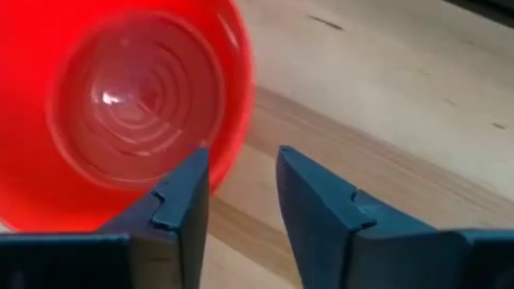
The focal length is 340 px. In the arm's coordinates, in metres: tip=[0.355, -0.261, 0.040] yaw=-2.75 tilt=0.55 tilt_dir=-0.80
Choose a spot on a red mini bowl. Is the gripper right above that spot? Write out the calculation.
Red mini bowl: at (100, 72)
Going straight down, the gripper lands at: (260, 158)
Error right in the picture ≈ -0.079 m
Error up in the picture ≈ 0.044 m
Picture right, in the arm's axes = (cos(yaw), sin(yaw)) = (cos(-2.75), sin(-2.75)) = (-0.924, -0.382)
Picture up, in the arm's axes = (-sin(yaw), cos(yaw)) = (0.382, -0.924)
Move = error right × picture right + error up × picture up = -0.079 × (-0.924, -0.382) + 0.044 × (0.382, -0.924) = (0.090, -0.010) m
Target = tip + move = (0.355, -0.261) + (0.090, -0.010) = (0.445, -0.271) m
Distance to move = √(0.090² + (-0.010)²) = 0.091 m
Lined up (within 0.02 m)? 0.091 ≥ 0.02, so no
